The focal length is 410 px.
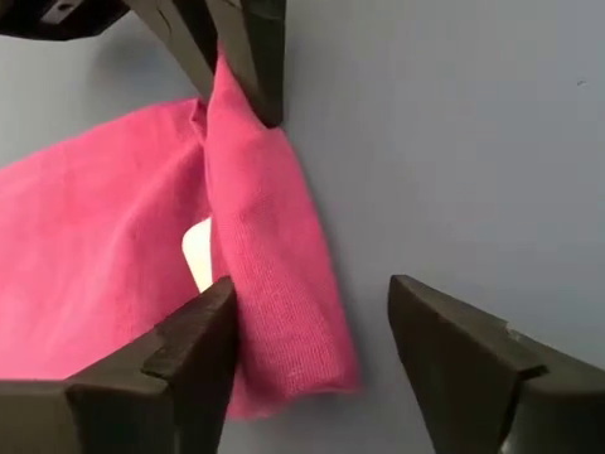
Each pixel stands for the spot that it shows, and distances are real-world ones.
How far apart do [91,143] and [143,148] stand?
0.025m

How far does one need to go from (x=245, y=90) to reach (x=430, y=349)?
96 millimetres

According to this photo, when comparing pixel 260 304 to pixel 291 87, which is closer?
pixel 260 304

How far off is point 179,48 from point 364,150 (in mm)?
73

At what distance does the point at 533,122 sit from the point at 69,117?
0.194m

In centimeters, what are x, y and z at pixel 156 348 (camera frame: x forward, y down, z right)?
(6.4, 2.0, -2.4)

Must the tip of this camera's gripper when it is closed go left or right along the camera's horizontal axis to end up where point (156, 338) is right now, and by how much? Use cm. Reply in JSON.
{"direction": "left", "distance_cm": 2.8}

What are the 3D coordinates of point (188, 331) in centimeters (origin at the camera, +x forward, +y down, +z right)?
(7.1, 1.8, -2.0)

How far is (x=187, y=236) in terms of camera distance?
0.134 m

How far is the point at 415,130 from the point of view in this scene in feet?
0.443

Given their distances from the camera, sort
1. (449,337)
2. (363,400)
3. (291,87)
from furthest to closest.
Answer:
(291,87)
(363,400)
(449,337)

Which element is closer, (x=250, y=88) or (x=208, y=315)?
(x=208, y=315)

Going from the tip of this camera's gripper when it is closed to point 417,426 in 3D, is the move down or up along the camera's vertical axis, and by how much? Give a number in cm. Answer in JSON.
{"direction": "down", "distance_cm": 2.9}

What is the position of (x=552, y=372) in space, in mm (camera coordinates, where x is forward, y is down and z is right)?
(61, 21, 36)

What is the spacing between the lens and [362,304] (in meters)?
0.118

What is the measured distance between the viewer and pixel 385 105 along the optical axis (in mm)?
143

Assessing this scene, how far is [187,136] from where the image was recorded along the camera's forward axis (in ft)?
0.503

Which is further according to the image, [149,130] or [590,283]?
[149,130]

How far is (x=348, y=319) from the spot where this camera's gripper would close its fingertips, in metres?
0.014

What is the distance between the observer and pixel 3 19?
149 mm

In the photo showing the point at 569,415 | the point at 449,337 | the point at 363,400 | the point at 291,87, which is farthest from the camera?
the point at 291,87

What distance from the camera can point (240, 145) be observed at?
0.126 meters

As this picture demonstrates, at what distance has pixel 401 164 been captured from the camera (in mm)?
132

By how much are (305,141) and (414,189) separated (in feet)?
0.139

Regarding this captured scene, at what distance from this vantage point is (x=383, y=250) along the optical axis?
123mm

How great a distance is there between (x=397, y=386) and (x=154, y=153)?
4.62 inches

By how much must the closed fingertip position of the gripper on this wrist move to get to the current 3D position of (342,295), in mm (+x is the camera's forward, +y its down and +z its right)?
(11, 0, 8)
